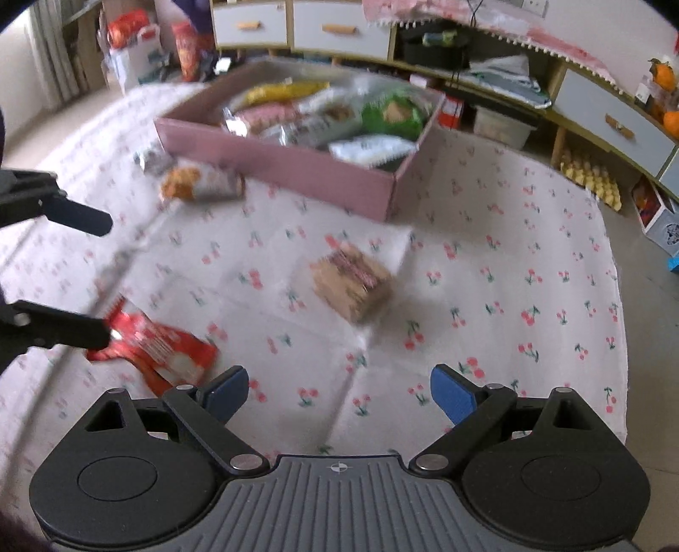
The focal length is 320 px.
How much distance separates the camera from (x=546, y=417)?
66 millimetres

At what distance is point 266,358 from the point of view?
170mm

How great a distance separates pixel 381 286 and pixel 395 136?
0.488 feet

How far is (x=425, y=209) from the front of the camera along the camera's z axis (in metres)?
0.240

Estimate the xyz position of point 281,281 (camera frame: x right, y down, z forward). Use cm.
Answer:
(-3.8, -0.8, 19.9)

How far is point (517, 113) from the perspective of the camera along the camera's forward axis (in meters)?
0.762

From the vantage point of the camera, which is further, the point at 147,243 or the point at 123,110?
the point at 123,110

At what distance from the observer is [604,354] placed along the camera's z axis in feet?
0.540

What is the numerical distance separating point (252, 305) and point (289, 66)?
328 millimetres

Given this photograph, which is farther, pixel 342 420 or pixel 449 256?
pixel 449 256

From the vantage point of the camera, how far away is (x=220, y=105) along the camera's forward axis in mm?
298

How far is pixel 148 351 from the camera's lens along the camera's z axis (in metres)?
0.154

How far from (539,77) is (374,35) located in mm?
564

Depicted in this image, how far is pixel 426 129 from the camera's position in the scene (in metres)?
0.235

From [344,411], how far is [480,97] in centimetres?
101.7

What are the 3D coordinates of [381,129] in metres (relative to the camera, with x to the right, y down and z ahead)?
(0.035, -0.142, 0.247)

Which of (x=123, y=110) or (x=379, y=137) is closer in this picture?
(x=379, y=137)
